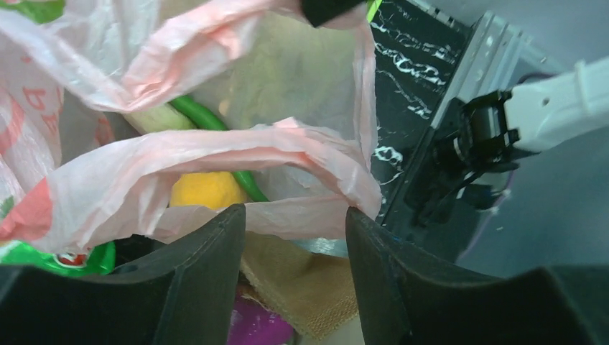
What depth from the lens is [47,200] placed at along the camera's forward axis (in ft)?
0.433

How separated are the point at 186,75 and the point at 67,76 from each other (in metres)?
0.045

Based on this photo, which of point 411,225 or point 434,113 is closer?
point 411,225

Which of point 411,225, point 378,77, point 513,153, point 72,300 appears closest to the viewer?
point 72,300

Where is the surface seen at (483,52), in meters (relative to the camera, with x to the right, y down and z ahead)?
(0.323, -0.215, 0.536)

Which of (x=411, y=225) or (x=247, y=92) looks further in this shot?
(x=411, y=225)

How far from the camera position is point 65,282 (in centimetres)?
4.0

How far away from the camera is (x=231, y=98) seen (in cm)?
33.3

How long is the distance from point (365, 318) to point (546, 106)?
1.002 ft

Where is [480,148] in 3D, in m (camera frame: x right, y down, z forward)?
(0.206, -0.031, 0.351)

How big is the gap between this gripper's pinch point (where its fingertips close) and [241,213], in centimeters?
2.5

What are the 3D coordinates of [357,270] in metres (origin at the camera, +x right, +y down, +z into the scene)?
(0.023, 0.037, 0.122)

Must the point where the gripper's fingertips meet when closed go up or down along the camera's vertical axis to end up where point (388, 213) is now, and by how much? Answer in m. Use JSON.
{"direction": "down", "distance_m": 0.036}

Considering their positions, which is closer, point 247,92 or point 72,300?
point 72,300

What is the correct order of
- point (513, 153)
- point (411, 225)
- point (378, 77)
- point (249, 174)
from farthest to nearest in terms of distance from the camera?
point (378, 77), point (411, 225), point (513, 153), point (249, 174)

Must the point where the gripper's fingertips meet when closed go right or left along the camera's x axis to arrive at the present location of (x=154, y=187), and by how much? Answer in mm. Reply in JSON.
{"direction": "left", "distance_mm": 61}

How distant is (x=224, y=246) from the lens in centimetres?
11.1

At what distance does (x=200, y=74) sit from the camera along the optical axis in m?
0.116

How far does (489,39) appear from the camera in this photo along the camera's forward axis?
0.545 meters

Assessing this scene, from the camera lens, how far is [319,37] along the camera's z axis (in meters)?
0.358

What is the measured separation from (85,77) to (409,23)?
1.761 feet

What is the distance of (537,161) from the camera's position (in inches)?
19.87

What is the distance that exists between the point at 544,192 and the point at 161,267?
0.600m

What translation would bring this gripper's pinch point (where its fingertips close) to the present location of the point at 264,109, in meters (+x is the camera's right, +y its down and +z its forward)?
(-0.035, -0.091, 0.194)

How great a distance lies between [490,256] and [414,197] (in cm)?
14.4

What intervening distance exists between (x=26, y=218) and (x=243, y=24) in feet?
0.416

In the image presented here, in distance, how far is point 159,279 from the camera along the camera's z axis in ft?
0.205
